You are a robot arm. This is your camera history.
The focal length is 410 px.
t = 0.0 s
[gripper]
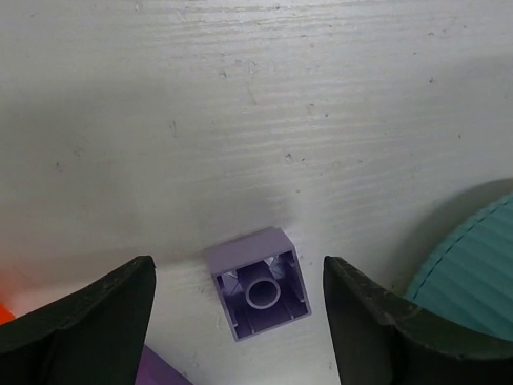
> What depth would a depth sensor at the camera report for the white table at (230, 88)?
15.0 cm.
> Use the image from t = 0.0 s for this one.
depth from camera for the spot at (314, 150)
16.3 cm.
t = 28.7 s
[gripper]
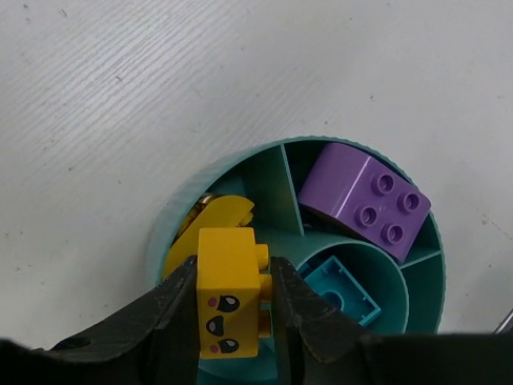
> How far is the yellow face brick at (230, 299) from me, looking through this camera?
12.8 cm.
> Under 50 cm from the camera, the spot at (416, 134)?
Yes.
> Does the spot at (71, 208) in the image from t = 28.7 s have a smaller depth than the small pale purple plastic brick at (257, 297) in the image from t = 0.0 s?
No.
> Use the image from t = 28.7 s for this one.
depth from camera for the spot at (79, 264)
23.8 cm.
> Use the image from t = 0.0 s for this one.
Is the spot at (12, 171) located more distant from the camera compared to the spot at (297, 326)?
No.
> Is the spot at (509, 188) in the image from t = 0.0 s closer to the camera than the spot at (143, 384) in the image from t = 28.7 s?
No.
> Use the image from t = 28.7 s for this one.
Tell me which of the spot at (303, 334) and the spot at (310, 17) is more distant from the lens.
The spot at (310, 17).
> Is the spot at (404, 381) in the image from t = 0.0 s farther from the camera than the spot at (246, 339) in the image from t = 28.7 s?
No.
